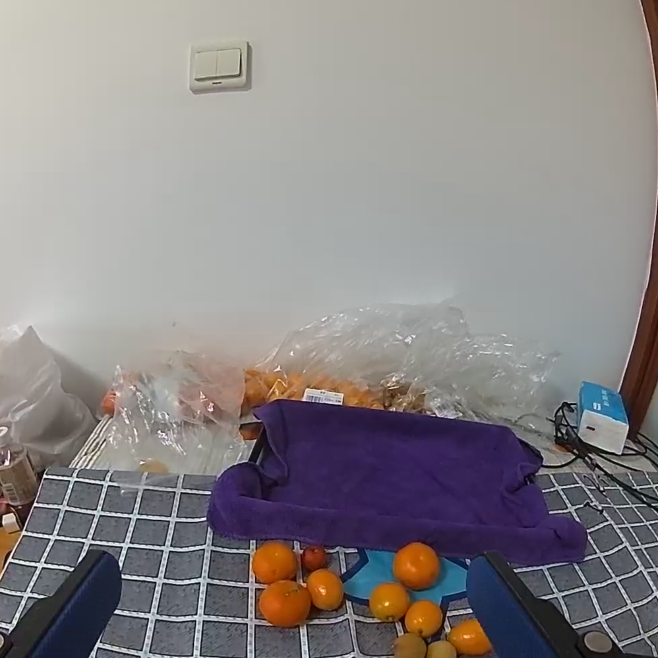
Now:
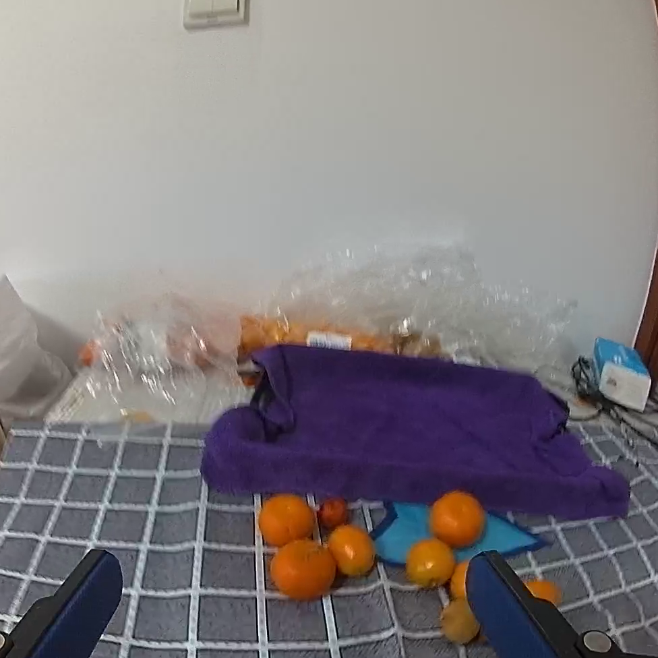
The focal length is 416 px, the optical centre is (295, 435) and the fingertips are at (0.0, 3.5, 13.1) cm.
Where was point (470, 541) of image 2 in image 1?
[427, 584]
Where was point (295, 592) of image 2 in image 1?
[278, 621]
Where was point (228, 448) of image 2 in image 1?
[229, 502]
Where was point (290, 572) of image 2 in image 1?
[275, 605]
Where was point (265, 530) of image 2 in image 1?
[257, 570]
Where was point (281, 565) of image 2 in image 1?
[268, 599]
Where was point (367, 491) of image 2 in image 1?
[344, 539]
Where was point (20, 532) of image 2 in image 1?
[55, 564]
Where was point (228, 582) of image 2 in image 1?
[226, 611]
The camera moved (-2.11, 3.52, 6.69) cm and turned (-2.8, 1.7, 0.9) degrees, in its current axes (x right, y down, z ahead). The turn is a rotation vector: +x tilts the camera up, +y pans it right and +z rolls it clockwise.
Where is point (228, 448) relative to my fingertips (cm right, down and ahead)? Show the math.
Match in image 1: (229, 502)
Lens distortion: small
Without the rotation = (229, 502) rotated by (2.8, -1.7, -0.9) degrees = (218, 483)
Disparity in y = 483 − 448 = 35 px
Pixels from centre = 483 − 435 = 48 px
Depth = (focal length × move down − pixels from centre × move ahead) / disparity = (416 × 3.52 − 48 × 6.69) / 35 = (1464.32 − 321.12) / 35 = 1143.2 / 35 = 32.7 cm
Right of the camera = (x − centre x) × depth / focal length = (228 − 295) × 32.7 / 416 = -5.3 cm
Down from the camera = (y − centre y) × depth / focal length = (448 − 435) × 32.7 / 416 = 1.0 cm
Offset = (right, down, depth) − fingertips = (-5.3, 1.0, 32.7) − (0.0, 3.5, 13.1) = (-5.3, -2.5, 19.6) cm
Between the fingers? no
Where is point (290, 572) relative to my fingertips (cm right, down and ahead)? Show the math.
Match in image 1: (275, 605)
Lens distortion: too large to triangulate
Estimated depth ≈ 24.5 cm
Right of the camera ≈ -0.3 cm
Down from the camera ≈ 8.4 cm
Offset = (right, down, depth) − fingertips = (-0.3, 8.4, 24.5) − (0.0, 3.5, 13.1) = (-0.3, 4.9, 11.4) cm
Between the fingers? no
